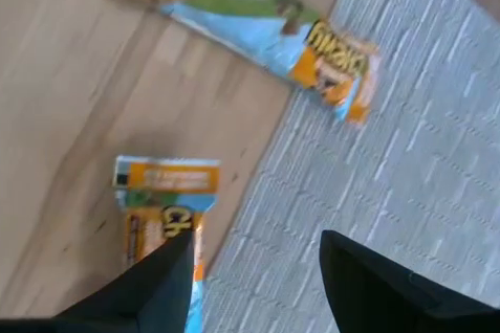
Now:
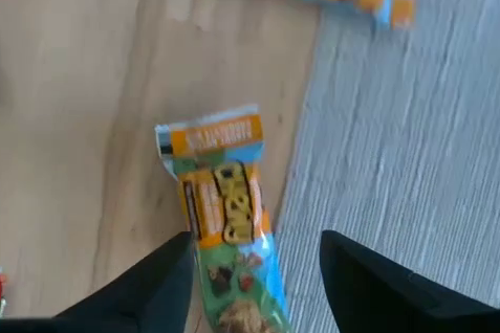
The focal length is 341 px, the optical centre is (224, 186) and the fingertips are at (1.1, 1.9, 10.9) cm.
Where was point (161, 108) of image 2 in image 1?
[127, 139]
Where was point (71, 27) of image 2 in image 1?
[59, 39]
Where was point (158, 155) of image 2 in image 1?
[112, 183]
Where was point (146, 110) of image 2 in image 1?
[111, 137]
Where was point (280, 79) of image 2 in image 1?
[244, 140]
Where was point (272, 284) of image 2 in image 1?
[191, 330]
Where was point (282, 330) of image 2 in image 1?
out of view
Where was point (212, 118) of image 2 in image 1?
[173, 161]
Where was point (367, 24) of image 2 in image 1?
[327, 116]
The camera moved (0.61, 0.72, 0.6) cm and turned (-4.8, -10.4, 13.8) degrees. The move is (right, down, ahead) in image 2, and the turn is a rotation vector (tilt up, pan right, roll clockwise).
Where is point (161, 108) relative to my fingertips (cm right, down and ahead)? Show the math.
In image 1: (127, 139)
Lens distortion: small
Without the rotation = (127, 139) rotated by (4.8, 10.4, -13.8) degrees = (179, 129)
Disparity in y = 129 − 108 = 21 px
Pixels from centre = 129 − 186 = -57 px
Depth = (focal length × move down − pixels from centre × move ahead) / disparity = (341 × 0.72 − (-57) × 0.6) / 21 = (245.52 − (-34.2)) / 21 = 279.72 / 21 = 13.3 cm
Right of the camera = (x − centre x) × depth / focal length = (161 − 224) × 13.3 / 341 = -2.5 cm
Down from the camera = (y − centre y) × depth / focal length = (108 − 186) × 13.3 / 341 = -3.0 cm
From the fingertips = (right, down, depth) − fingertips = (-2.5, -3.0, 13.3) − (1.1, 1.9, 10.9) = (-3.6, -4.9, 2.4) cm
Between the fingers? no
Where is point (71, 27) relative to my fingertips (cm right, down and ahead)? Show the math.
In image 1: (59, 39)
Lens distortion: small
Without the rotation = (59, 39) rotated by (4.8, 10.4, -13.8) degrees = (94, 52)
Disparity in y = 52 − 27 = 25 px
Pixels from centre = 52 − 186 = -134 px
Depth = (focal length × move down − pixels from centre × move ahead) / disparity = (341 × 0.72 − (-134) × 0.6) / 25 = (245.52 − (-80.4)) / 25 = 325.92 / 25 = 13.0 cm
Right of the camera = (x − centre x) × depth / focal length = (71 − 224) × 13.0 / 341 = -5.8 cm
Down from the camera = (y − centre y) × depth / focal length = (27 − 186) × 13.0 / 341 = -6.1 cm
From the fingertips = (right, down, depth) − fingertips = (-5.8, -6.1, 13.0) − (1.1, 1.9, 10.9) = (-6.9, -8.0, 2.1) cm
Between the fingers? no
